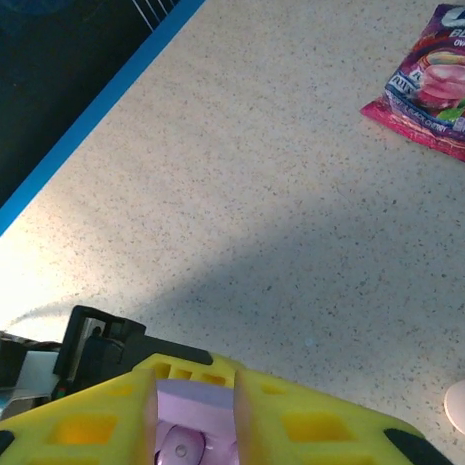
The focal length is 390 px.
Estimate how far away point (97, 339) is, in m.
0.179
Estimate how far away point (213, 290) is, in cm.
41.4
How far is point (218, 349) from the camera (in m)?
0.386
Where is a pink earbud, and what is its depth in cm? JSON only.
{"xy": [180, 455], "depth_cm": 14.2}
